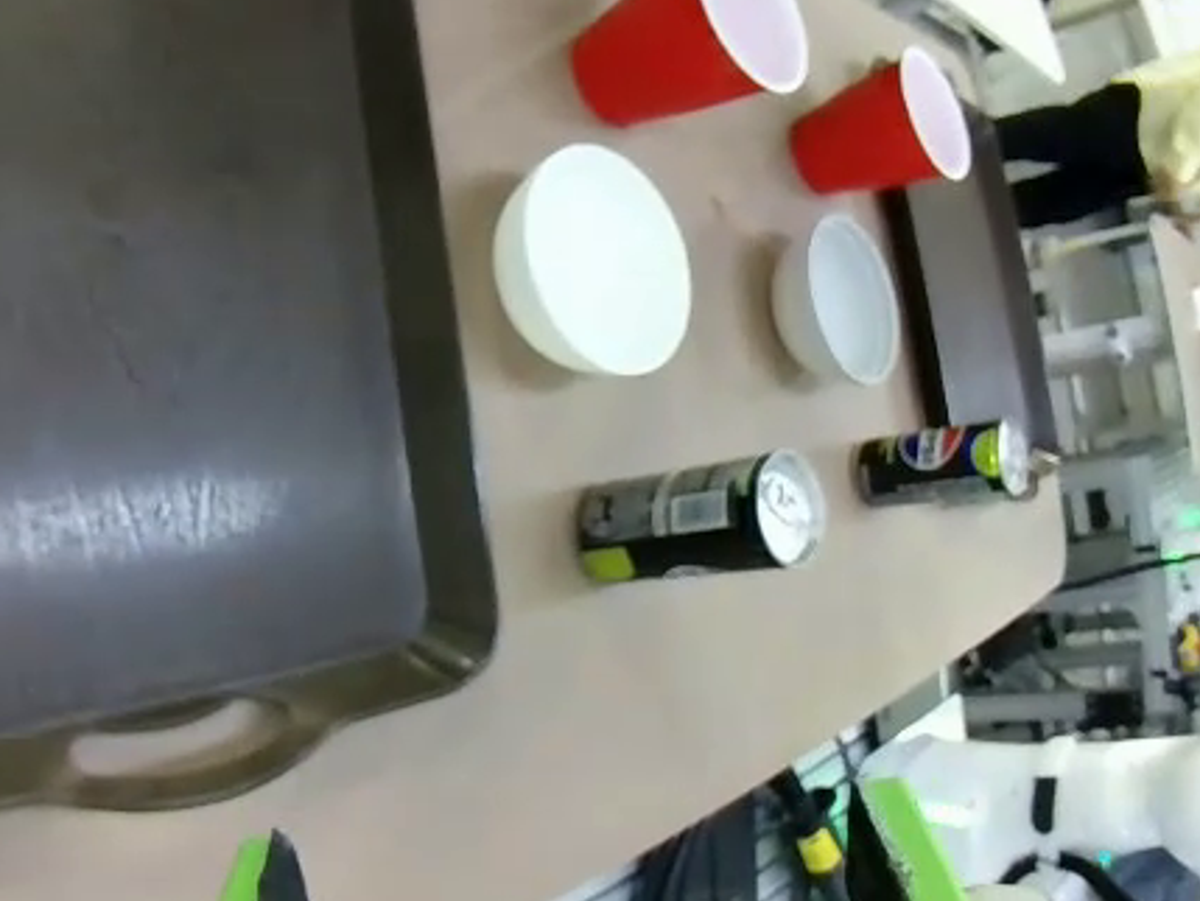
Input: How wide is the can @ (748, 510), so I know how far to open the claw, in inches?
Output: About 1.9 in, judging by the image.
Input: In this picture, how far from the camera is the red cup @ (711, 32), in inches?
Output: About 17.7 in from the camera.
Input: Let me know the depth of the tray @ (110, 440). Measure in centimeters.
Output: Somewhere near 35.0 cm.
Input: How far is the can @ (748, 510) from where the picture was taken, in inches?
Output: Close to 16.5 in.
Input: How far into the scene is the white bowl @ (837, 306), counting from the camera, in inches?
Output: 25.2 in, roughly.
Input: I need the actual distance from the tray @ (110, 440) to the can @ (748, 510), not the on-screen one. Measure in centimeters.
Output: Just about 25.7 cm.
